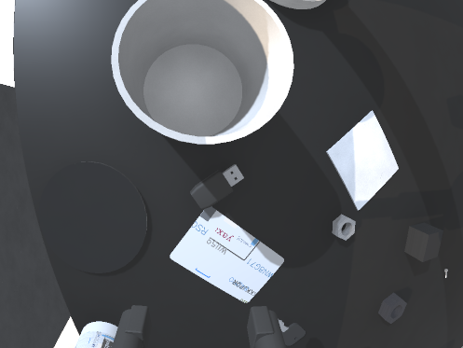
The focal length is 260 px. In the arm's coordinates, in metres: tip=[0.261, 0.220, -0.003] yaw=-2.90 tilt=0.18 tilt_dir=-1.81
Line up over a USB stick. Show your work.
USB stick: at (216, 187)
Where the gripper would land: (189, 241)
Gap right in the picture ≈ 0.018 m
Gap up in the picture ≈ 0.045 m
Picture right, in the arm's axes = (cos(yaw), sin(yaw)) = (cos(-2.90), sin(-2.90)) = (-0.971, -0.239)
Picture up, in the arm's axes = (-sin(yaw), cos(yaw)) = (0.239, -0.971)
Move = gap right × picture right + gap up × picture up = 0.018 × (-0.971, -0.239) + 0.045 × (0.239, -0.971) = (-0.007, -0.048) m
New position = tip + move = (0.261, 0.220) + (-0.007, -0.048) = (0.254, 0.172) m
Distance to move = √((-0.007)² + (-0.048)²) = 0.049 m
Lined up before the move (within 0.02 m)? 0.049 ≥ 0.02, so no
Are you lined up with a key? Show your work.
Key: at (292, 332)
Where the gripper would land: (189, 241)
Gap right in the picture ≈ 0.104 m
Gap up in the picture ≈ -0.108 m
Picture right, in the arm's axes = (cos(yaw), sin(yaw)) = (cos(-2.90), sin(-2.90)) = (-0.971, -0.239)
Picture up, in the arm's axes = (-sin(yaw), cos(yaw)) = (0.239, -0.971)
Move = gap right × picture right + gap up × picture up = 0.104 × (-0.971, -0.239) + (-0.108) × (0.239, -0.971) = (-0.127, 0.080) m
New position = tip + move = (0.261, 0.220) + (-0.127, 0.080) = (0.134, 0.300) m
Distance to move = √((-0.127)² + 0.080²) = 0.150 m
Lined up (within 0.02 m)? 0.150 ≥ 0.02, so no
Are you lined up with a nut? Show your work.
Nut: at (347, 229)
Where the gripper would land: (189, 241)
Gap right in the picture ≈ 0.143 m
Gap up in the picture ≈ 0.005 m
Picture right, in the arm's axes = (cos(yaw), sin(yaw)) = (cos(-2.90), sin(-2.90)) = (-0.971, -0.239)
Picture up, in the arm's axes = (-sin(yaw), cos(yaw)) = (0.239, -0.971)
Move = gap right × picture right + gap up × picture up = 0.143 × (-0.971, -0.239) + 0.005 × (0.239, -0.971) = (-0.138, -0.039) m
New position = tip + move = (0.261, 0.220) + (-0.138, -0.039) = (0.123, 0.181) m
Distance to move = √((-0.138)² + (-0.039)²) = 0.143 m
Lined up (within 0.02 m)? 0.143 ≥ 0.02, so no
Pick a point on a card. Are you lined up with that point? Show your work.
Card: at (226, 256)
Where the gripper would land: (189, 241)
Gap right in the picture ≈ 0.031 m
Gap up in the picture ≈ -0.014 m
Picture right, in the arm's axes = (cos(yaw), sin(yaw)) = (cos(-2.90), sin(-2.90)) = (-0.971, -0.239)
Picture up, in the arm's axes = (-sin(yaw), cos(yaw)) = (0.239, -0.971)
Move = gap right × picture right + gap up × picture up = 0.031 × (-0.971, -0.239) + (-0.014) × (0.239, -0.971) = (-0.033, 0.006) m
New position = tip + move = (0.261, 0.220) + (-0.033, 0.006) = (0.228, 0.226) m
Distance to move = √((-0.033)² + 0.006²) = 0.034 m
Lined up (within 0.02 m)? 0.034 ≥ 0.02, so no
